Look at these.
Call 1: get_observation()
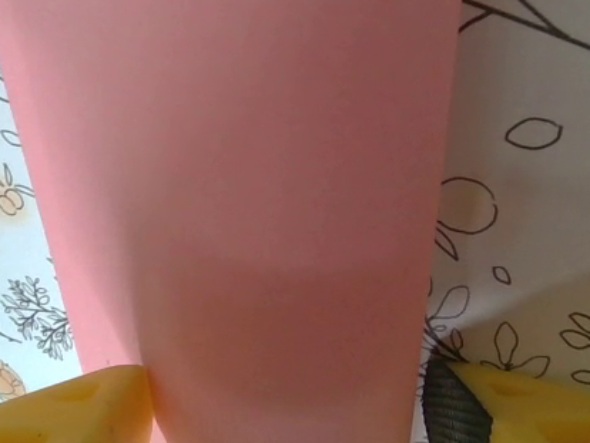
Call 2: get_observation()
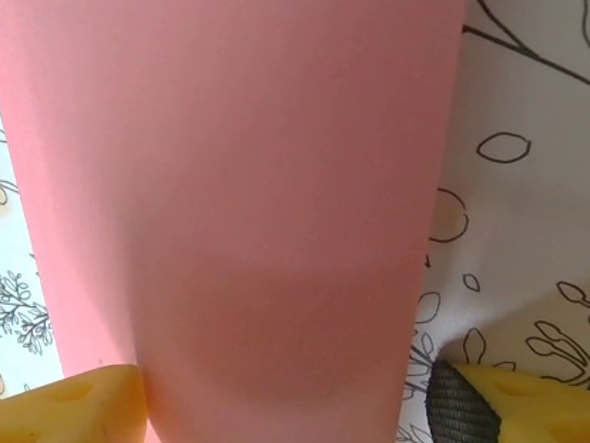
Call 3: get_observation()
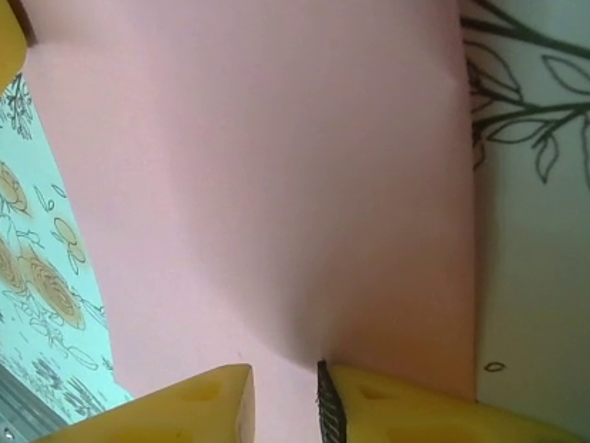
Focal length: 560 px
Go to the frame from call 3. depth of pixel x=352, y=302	80 mm.
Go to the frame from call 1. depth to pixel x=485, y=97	69 mm.
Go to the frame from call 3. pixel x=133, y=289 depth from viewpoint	131 mm.
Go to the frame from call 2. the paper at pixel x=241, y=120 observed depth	64 mm.
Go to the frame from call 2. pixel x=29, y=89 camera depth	84 mm.
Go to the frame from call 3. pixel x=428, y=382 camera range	80 mm.
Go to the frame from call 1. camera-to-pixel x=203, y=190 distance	69 mm.
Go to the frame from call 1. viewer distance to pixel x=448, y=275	84 mm.
